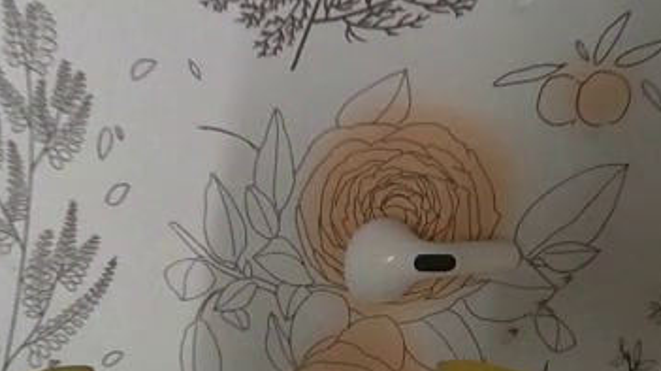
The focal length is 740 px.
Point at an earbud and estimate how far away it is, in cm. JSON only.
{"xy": [388, 258], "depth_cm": 13.1}
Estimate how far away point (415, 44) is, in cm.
13.6
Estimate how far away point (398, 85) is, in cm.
13.7
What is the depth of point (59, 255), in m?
0.14
